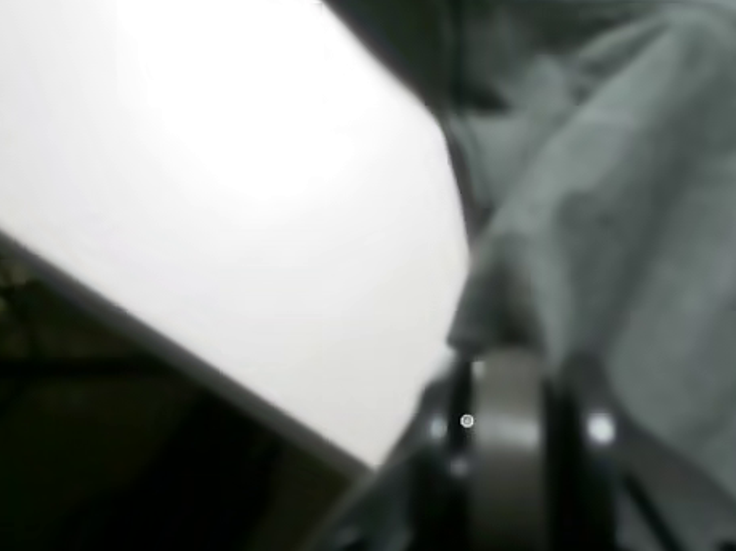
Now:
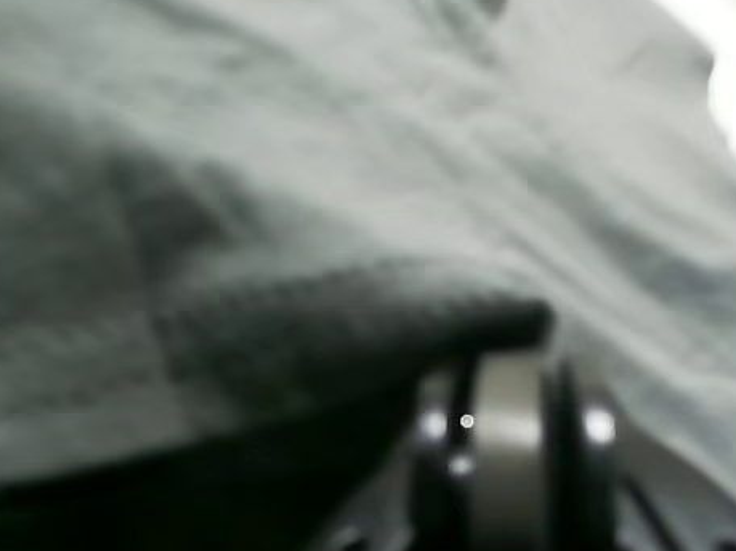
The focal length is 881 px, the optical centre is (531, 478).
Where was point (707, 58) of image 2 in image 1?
out of view
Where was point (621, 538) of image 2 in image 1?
on the gripper
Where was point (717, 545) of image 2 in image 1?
on the gripper
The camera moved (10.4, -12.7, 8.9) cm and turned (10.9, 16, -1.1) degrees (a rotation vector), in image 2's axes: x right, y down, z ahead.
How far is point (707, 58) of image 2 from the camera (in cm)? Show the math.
In image 1: out of view, so can't triangulate
Estimated depth ≈ 37.9 cm
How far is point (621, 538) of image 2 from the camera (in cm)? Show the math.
In image 1: it moves with the camera, so can't triangulate
Estimated depth ≈ 9.0 cm
